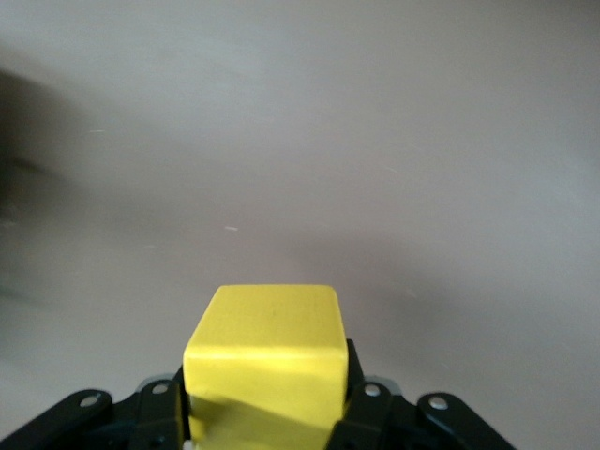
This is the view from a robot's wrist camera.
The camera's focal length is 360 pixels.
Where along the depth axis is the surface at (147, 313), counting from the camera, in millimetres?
453 millimetres
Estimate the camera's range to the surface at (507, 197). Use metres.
0.393 metres
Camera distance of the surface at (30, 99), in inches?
16.2 inches
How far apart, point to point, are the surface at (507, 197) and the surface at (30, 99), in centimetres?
54.8 centimetres
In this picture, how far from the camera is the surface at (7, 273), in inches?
18.0 inches
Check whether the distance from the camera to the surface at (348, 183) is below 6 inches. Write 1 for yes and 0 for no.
0
